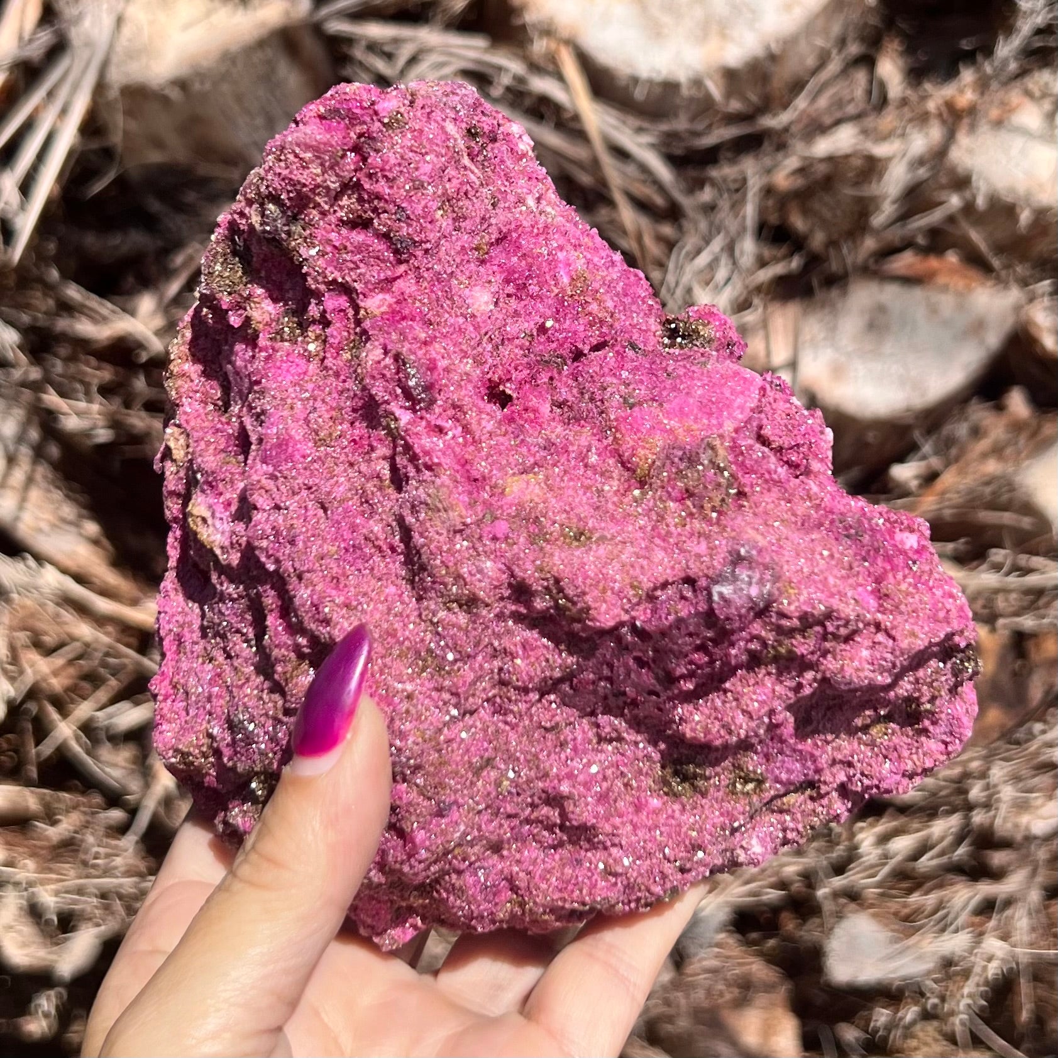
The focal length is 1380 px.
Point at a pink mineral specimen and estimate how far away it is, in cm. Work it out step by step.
Position in the image: (523, 540)
Edges: (224, 217), (802, 833)
Size in the image = √((802 − 224)² + (833 − 217)²) = 845 px
Actual size ≈ 19.2 cm
Depth = focal length × actual size / size in the image = 1380 × 19.2 / 845 = 31.4 cm
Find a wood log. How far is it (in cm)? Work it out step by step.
Position in the image: (884, 357)
Edges: (748, 365), (1008, 336)
Size in the image = √((1008 − 748)² + (365 − 336)²) = 262 px
Actual size ≈ 9.4 cm
Depth = focal length × actual size / size in the image = 1380 × 9.4 / 262 = 49.5 cm
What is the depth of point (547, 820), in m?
0.325
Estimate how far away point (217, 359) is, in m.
0.345
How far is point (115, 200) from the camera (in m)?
0.503
